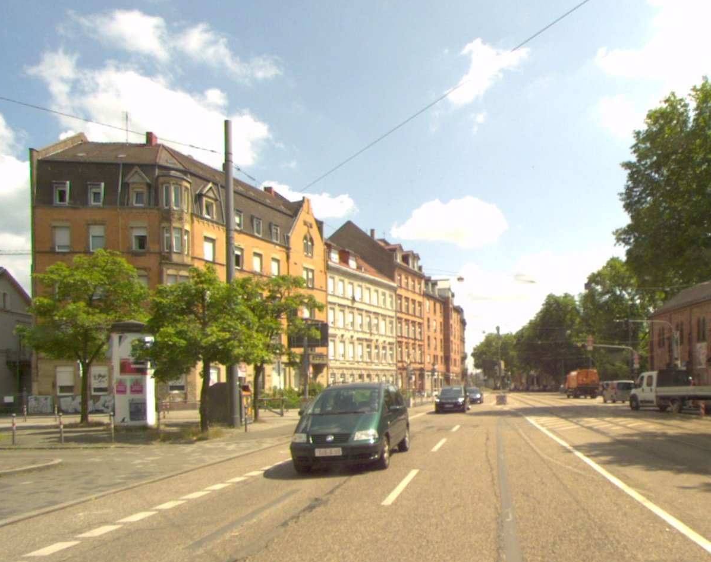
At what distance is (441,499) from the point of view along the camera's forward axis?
737cm

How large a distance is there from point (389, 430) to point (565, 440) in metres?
7.03

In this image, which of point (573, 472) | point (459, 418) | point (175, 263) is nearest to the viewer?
point (573, 472)

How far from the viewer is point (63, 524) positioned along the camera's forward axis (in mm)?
8161

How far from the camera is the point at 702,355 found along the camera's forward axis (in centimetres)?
4860

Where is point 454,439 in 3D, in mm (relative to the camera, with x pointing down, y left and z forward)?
(4772, -3052, 15703)

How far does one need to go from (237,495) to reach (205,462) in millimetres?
5032

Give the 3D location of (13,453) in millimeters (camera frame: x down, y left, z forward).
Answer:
(5149, 9511, 17560)

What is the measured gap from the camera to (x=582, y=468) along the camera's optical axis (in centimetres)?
942

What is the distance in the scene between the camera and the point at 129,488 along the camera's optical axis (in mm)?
10925

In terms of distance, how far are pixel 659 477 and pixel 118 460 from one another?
526 inches

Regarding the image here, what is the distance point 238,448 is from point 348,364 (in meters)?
44.7

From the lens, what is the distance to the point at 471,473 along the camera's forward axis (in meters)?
9.96

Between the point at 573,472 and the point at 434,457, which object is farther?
the point at 434,457

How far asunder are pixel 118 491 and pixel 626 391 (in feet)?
116

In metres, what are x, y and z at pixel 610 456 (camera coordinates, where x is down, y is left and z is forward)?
(3.88, -5.77, 10.89)

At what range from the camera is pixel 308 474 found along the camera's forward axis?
33.8ft

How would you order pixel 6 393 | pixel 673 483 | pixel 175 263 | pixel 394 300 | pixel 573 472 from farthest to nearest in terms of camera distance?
pixel 394 300
pixel 6 393
pixel 175 263
pixel 573 472
pixel 673 483

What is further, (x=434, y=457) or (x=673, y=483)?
(x=434, y=457)

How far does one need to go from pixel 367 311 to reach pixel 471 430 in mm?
48212

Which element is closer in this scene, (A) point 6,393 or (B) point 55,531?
(B) point 55,531

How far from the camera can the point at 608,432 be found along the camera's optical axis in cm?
1656

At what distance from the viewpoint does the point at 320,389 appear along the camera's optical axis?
4357 centimetres
